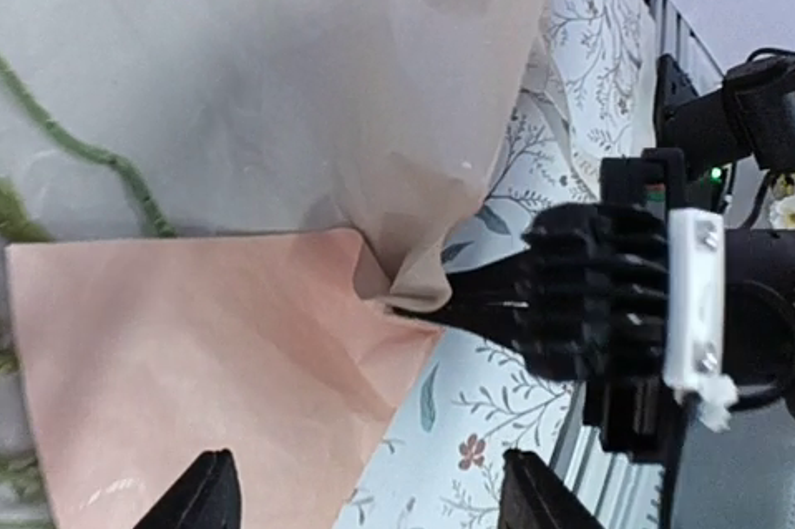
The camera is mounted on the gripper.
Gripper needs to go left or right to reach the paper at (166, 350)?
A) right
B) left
B) left
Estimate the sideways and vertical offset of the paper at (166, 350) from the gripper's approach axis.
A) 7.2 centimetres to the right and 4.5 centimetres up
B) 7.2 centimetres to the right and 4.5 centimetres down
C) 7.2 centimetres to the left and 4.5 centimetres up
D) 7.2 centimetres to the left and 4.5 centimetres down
D) 7.2 centimetres to the left and 4.5 centimetres down
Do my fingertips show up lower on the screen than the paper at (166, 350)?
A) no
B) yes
B) yes
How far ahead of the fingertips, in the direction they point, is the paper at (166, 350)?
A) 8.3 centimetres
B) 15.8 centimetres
A) 8.3 centimetres
